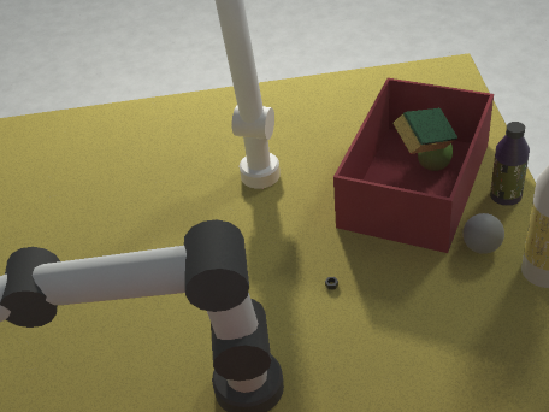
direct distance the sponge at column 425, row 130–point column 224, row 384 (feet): 1.9
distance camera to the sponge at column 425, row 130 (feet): 4.7
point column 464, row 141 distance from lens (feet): 5.3
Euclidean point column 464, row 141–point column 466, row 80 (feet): 0.7
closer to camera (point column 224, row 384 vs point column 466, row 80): point column 224, row 384
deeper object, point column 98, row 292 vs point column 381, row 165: point column 381, row 165
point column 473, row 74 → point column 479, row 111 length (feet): 0.8
